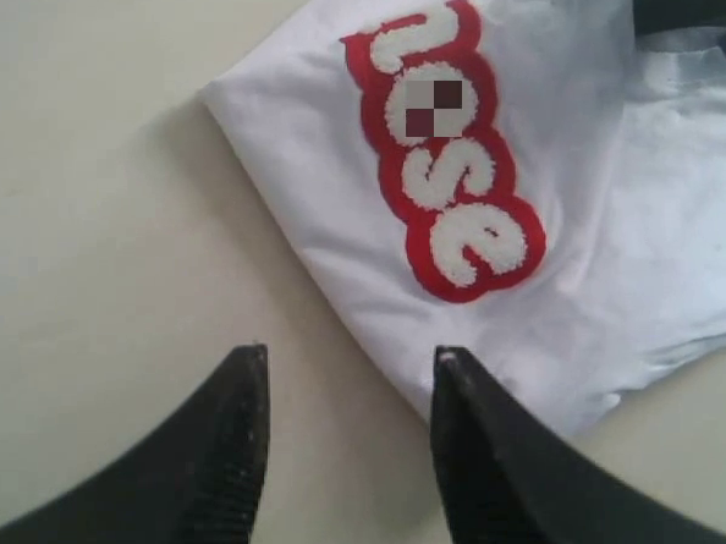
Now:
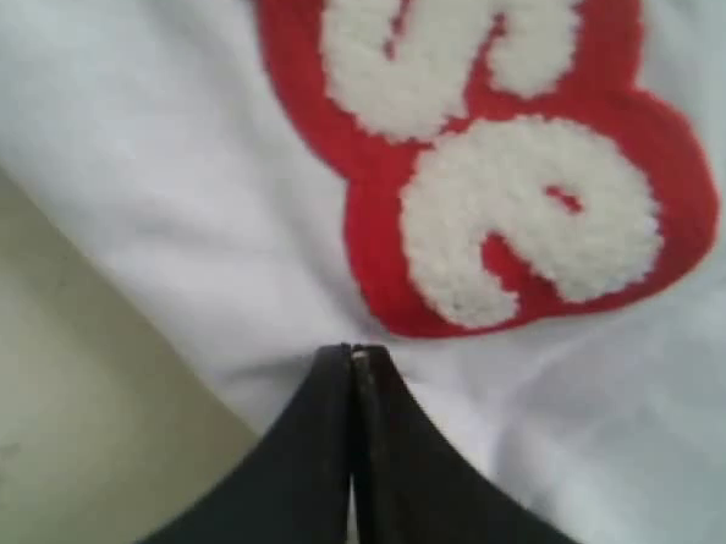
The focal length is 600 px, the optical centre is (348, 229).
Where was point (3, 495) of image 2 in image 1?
out of view
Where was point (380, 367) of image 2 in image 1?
on the gripper
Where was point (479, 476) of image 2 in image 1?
on the gripper
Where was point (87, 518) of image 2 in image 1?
out of view
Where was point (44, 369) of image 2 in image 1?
out of view
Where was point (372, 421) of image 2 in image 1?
on the gripper
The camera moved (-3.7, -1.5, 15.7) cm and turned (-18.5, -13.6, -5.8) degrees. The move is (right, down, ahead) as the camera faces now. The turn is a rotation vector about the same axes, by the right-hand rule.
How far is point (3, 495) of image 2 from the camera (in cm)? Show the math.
Match in image 1: out of view, so can't triangulate
Depth ~ 16.2 cm
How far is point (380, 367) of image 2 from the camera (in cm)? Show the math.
Match in image 1: it moves with the camera, so can't triangulate
Depth ~ 10.4 cm
